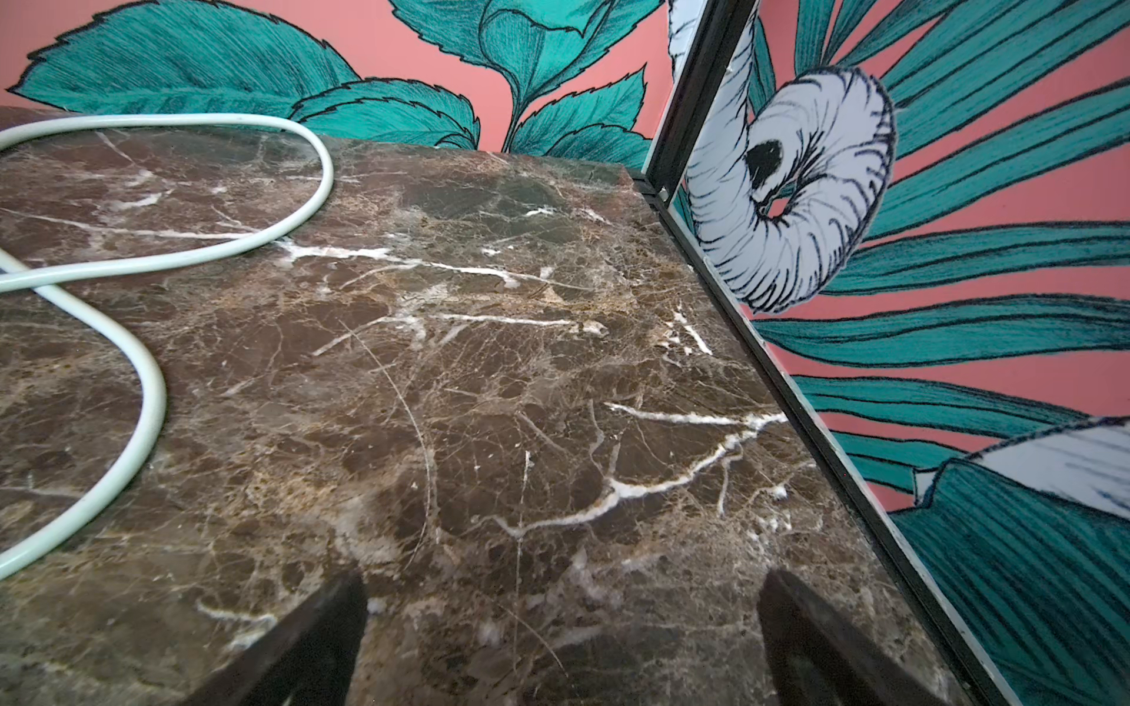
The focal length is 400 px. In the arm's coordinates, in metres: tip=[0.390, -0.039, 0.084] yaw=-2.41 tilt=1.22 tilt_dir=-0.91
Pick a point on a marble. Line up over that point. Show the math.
Marble: at (472, 408)
Spot straight below the gripper: (526, 650)
Error right in the picture ≈ -0.034 m
Error up in the picture ≈ 0.097 m
Picture right, in the arm's axes = (cos(yaw), sin(yaw)) = (cos(-2.41), sin(-2.41)) = (-0.744, -0.668)
Picture up, in the arm's axes = (-sin(yaw), cos(yaw)) = (0.668, -0.744)
Move = error right × picture right + error up × picture up = -0.034 × (-0.744, -0.668) + 0.097 × (0.668, -0.744) = (0.090, -0.049) m
Target = tip + move = (0.390, -0.039) + (0.090, -0.049) = (0.480, -0.088) m
Distance to move = √(0.090² + (-0.049)²) = 0.102 m
Lined up to begin with (within 0.02 m)? 0.102 ≥ 0.02, so no
